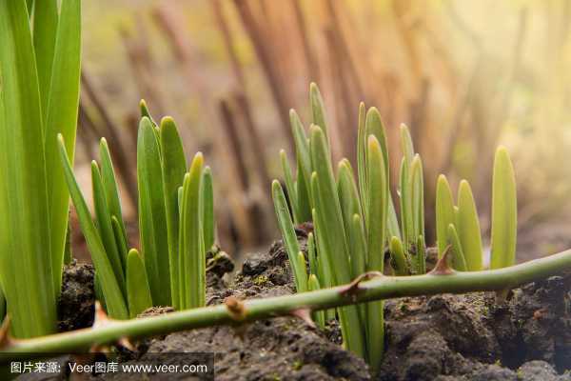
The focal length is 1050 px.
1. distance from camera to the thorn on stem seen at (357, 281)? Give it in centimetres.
Close to 34.3 centimetres.
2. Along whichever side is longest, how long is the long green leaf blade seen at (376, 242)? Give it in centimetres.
I'd guess 8.2 centimetres.
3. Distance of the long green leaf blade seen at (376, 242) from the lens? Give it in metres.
Around 0.382 metres.
